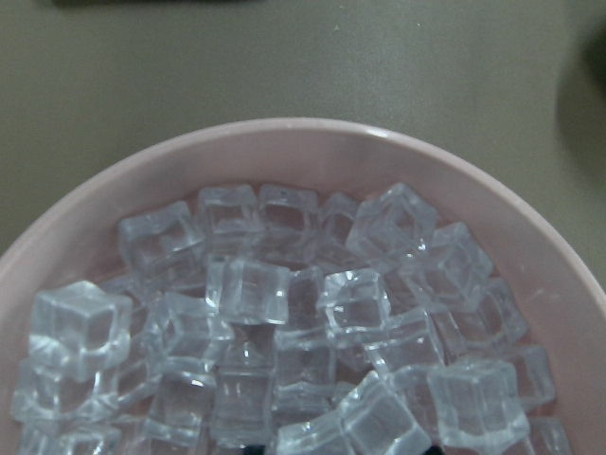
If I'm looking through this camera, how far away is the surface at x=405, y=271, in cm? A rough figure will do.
16 cm
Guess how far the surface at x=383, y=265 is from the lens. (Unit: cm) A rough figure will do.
16 cm
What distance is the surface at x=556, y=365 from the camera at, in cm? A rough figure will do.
15 cm
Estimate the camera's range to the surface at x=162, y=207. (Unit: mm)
147 mm
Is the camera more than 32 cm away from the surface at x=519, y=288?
Nope
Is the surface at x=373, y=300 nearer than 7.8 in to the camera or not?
Yep
